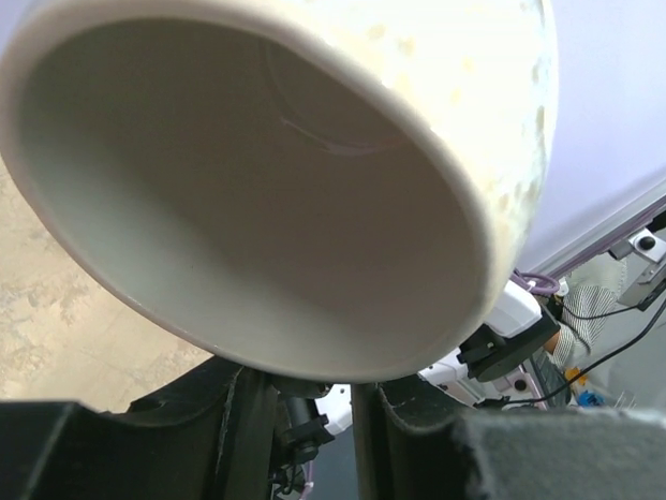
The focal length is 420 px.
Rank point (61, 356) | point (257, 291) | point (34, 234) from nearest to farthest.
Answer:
point (257, 291), point (61, 356), point (34, 234)

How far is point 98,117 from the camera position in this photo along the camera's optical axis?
78mm

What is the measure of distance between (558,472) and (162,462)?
0.138 ft

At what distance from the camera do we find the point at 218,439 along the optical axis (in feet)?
0.20

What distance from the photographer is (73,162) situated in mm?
78

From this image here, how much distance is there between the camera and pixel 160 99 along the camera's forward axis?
9.2 cm

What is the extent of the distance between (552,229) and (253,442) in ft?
2.52

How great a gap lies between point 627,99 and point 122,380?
82.1cm

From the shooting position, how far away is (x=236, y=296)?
0.333 feet

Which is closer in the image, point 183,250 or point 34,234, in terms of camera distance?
point 183,250

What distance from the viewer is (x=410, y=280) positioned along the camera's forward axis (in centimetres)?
9.7

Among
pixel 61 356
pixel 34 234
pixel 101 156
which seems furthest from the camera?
pixel 34 234

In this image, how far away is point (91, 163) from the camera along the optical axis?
8.2cm

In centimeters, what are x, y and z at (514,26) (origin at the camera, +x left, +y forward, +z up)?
(-2.8, 6.3, 3.4)

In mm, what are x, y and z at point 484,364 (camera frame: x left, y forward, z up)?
(-186, 509, -140)

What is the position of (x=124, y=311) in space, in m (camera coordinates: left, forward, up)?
(0.297, 0.596, -0.088)

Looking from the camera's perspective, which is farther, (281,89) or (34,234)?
(34,234)

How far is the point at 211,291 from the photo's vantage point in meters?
0.10

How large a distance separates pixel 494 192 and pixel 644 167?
799 millimetres

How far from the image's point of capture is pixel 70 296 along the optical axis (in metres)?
0.55

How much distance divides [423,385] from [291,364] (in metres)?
0.03

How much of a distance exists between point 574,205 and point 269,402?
75.0 cm

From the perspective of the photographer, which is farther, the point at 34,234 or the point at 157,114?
the point at 34,234
